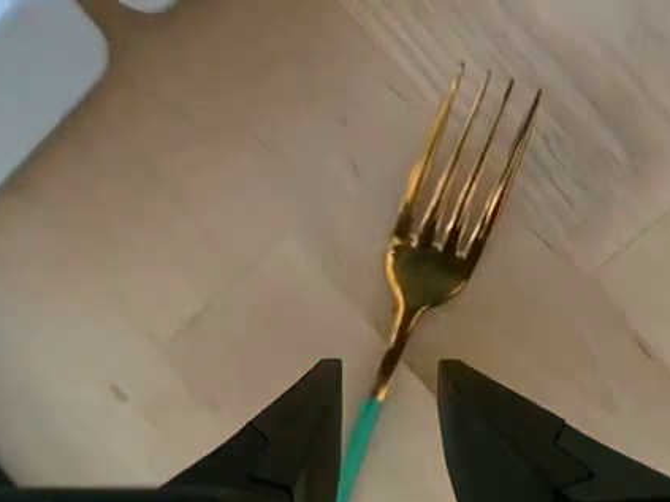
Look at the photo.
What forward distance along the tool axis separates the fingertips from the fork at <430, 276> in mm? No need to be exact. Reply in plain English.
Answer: Around 17mm forward.
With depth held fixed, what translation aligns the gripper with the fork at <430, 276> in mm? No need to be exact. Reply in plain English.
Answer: Needs 8mm to the right and 17mm up to point at the fork at <430, 276>.
